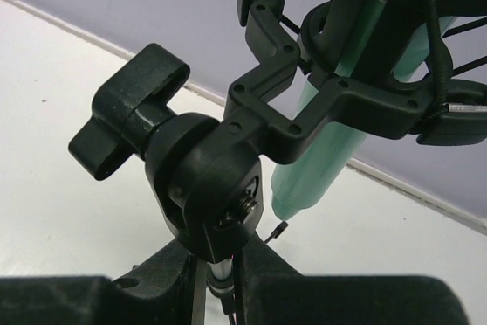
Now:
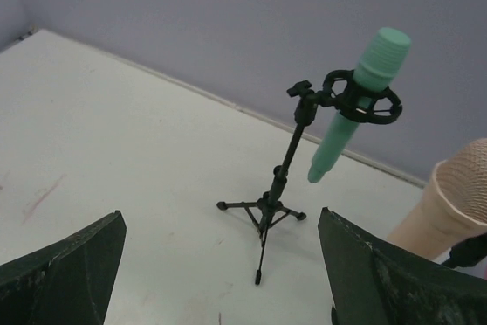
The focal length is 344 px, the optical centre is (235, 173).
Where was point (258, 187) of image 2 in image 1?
hidden
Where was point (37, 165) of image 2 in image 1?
out of view
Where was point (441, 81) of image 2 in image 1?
out of view
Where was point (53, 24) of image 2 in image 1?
out of view
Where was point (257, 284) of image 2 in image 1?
out of view
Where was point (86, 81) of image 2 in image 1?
out of view
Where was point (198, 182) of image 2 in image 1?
[103, 220]
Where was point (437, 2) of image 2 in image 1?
out of view
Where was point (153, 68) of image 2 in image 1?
[43, 8]
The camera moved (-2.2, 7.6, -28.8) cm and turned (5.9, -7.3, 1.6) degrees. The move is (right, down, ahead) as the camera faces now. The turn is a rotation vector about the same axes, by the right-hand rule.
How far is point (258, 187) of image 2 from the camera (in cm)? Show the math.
In image 1: hidden, so can't triangulate
Depth by eye ≈ 67.4 cm
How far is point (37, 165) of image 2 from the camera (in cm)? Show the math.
In image 1: out of view, so can't triangulate
Depth by eye ≈ 64.9 cm
